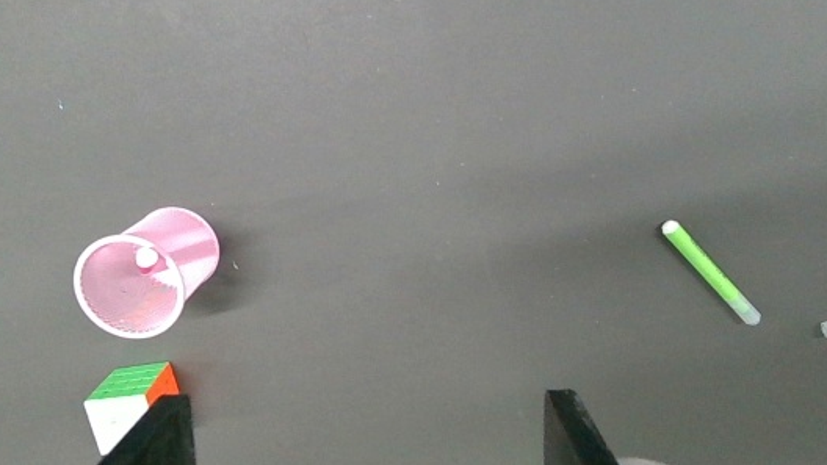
What does the pink cup at (138,274) measure across?
~8.2 cm

What's the span of the pink cup at (138,274) along its longest direction?
~12.5 cm

Give the depth of the multicoloured puzzle cube at (124,398) relative to the camera.
~55.7 cm

